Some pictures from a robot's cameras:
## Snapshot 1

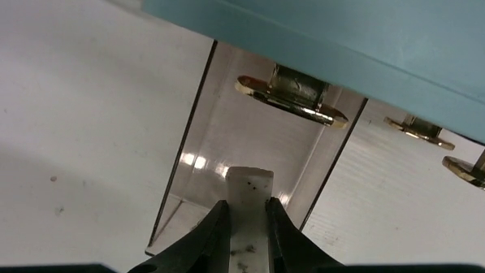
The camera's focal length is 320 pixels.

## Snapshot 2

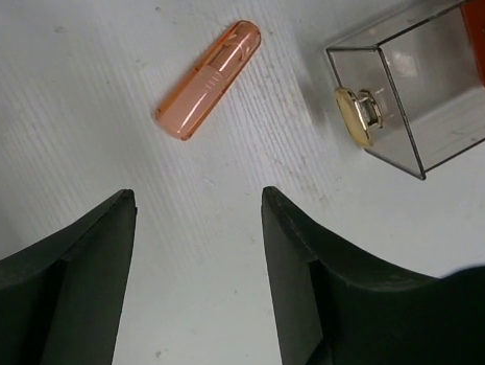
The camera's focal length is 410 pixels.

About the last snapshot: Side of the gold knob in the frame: right.
